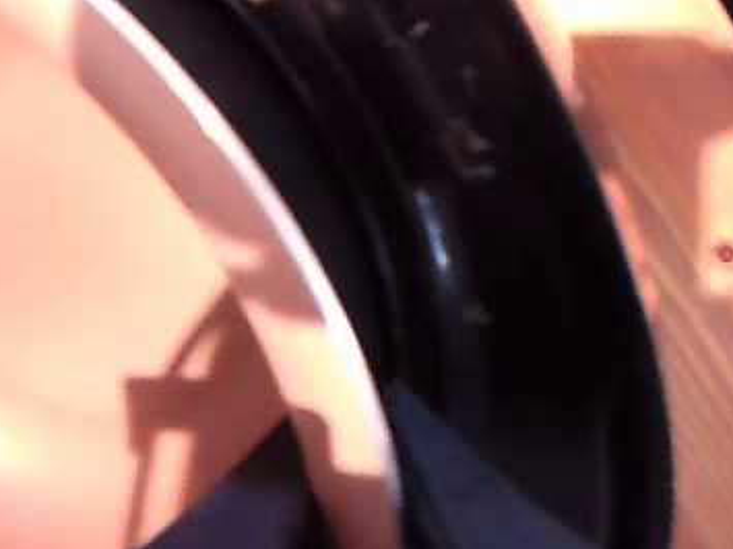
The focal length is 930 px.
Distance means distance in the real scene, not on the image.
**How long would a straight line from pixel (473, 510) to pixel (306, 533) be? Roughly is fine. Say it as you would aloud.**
Two centimetres

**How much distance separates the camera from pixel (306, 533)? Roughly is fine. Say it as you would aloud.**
Ten centimetres

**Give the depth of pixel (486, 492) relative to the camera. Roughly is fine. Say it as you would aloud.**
Ten centimetres

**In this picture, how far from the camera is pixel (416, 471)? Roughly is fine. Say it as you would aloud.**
Eleven centimetres

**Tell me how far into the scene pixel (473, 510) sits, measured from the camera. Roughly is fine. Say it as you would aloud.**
Ten centimetres

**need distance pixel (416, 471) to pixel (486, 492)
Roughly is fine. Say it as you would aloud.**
One centimetre

